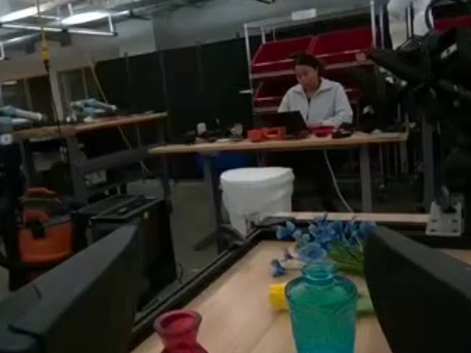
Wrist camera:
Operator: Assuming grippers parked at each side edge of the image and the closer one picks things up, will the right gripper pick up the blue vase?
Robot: yes
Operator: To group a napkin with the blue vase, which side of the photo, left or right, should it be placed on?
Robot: right
